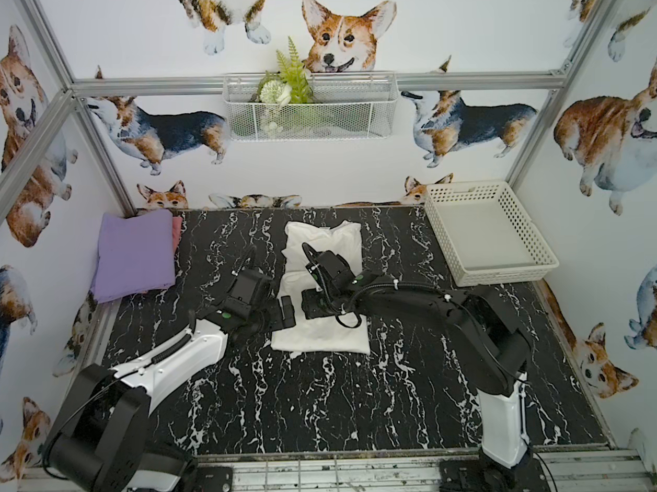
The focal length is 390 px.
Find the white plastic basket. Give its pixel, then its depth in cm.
(488, 237), 112.4 cm
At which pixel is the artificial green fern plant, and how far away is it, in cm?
(287, 83), 83.4 cm
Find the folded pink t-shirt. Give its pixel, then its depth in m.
(176, 221), 1.186 m
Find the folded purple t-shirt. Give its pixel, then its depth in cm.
(136, 255), 107.1 cm
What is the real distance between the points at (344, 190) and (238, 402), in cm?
70.0
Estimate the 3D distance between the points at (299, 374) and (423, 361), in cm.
29.4
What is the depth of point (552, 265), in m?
1.017
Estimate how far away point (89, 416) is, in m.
0.479
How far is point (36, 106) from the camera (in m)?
0.839
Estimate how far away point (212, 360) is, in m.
0.601
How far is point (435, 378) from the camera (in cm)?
89.5
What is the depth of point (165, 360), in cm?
51.5
